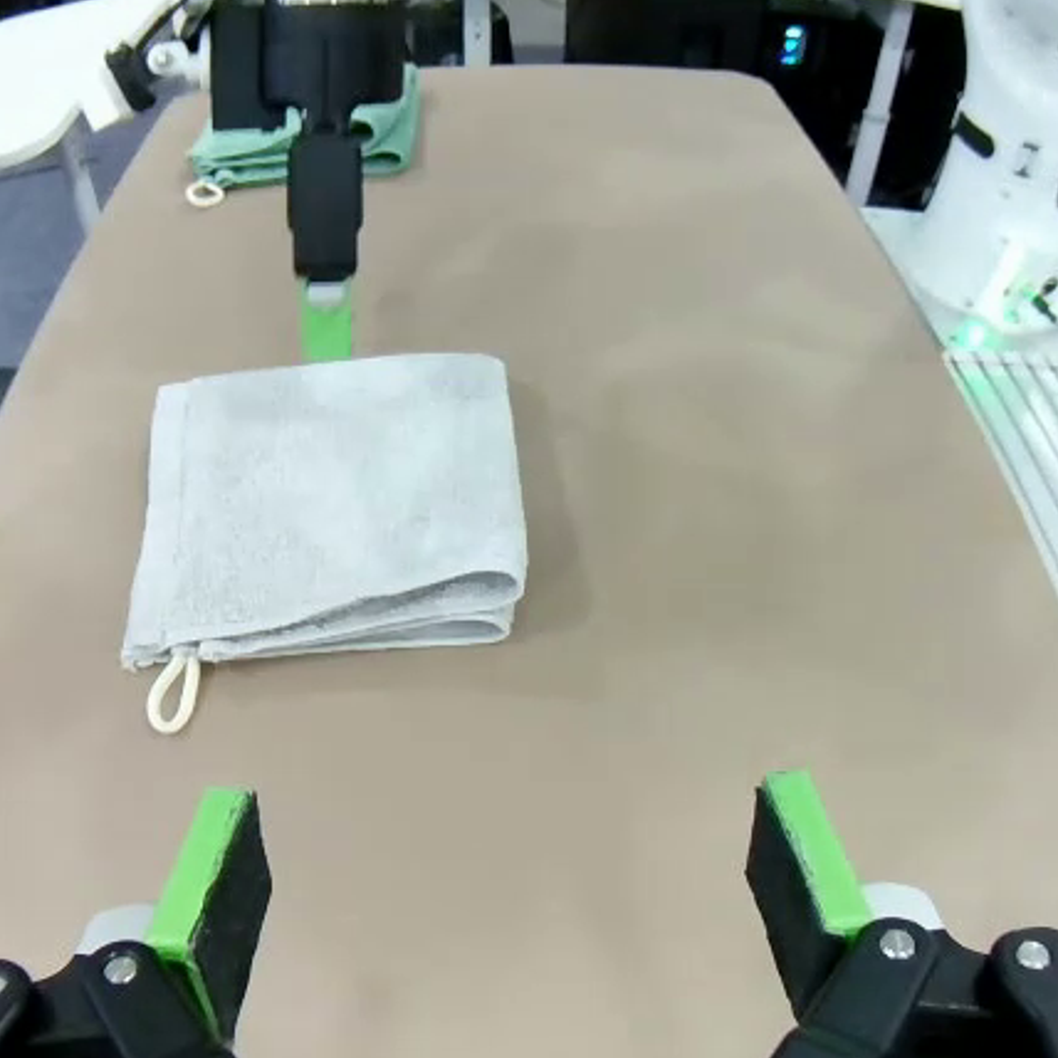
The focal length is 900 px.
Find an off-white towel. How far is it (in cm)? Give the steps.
Location: (332, 510)
Edge pixels: (140, 559), (522, 513)
Size in pixels = sqrt((522 - 140)**2 + (559 - 513)**2) = 385 px
Actual size ~ 19.0 cm
Depth = focal length * actual size / size in pixels = 900 * 19.0 / 385 = 44.4 cm
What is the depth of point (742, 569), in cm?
42.0
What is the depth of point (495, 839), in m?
0.339
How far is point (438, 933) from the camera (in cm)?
31.6
